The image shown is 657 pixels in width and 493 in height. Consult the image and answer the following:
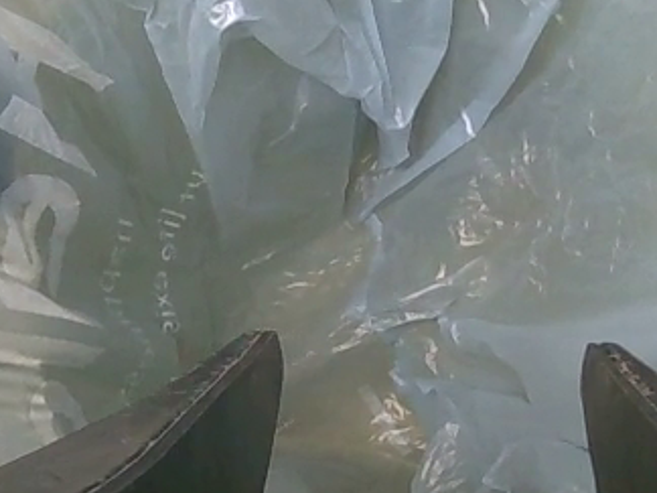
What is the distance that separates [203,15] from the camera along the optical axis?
267 millimetres

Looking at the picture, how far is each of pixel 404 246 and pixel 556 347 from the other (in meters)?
0.113

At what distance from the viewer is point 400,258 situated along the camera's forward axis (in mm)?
360

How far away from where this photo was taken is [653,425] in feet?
0.320

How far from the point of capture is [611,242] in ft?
0.863

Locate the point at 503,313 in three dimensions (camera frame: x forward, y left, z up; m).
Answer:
(0.312, -0.070, -0.027)

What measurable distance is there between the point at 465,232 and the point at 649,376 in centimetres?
23.1

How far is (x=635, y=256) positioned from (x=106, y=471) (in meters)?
0.202

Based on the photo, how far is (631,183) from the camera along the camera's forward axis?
0.259m

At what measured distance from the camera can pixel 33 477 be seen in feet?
0.285

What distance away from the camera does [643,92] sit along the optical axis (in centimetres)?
25.4

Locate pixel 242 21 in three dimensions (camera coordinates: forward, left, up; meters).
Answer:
(0.269, 0.027, 0.074)

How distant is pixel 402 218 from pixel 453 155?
37 millimetres

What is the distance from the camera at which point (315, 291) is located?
369 millimetres

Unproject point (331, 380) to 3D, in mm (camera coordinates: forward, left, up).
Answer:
(364, -2, -61)

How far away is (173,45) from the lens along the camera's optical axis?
0.271m
